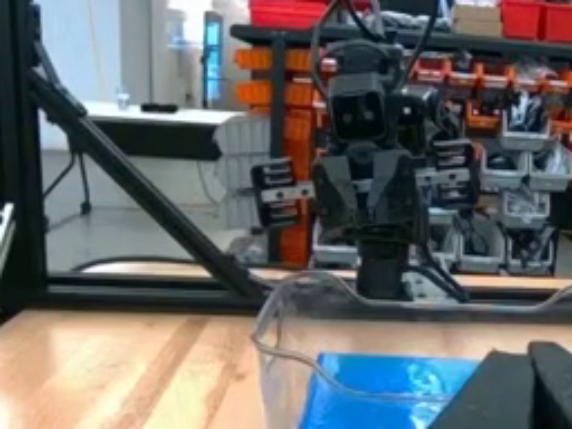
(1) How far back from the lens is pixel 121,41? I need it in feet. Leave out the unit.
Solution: 16.6
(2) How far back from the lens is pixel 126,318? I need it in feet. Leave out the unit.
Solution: 2.5
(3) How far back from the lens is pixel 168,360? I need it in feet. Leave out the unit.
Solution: 2.2
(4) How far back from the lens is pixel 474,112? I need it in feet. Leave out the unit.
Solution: 7.3
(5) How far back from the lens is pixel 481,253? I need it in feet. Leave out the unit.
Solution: 7.5
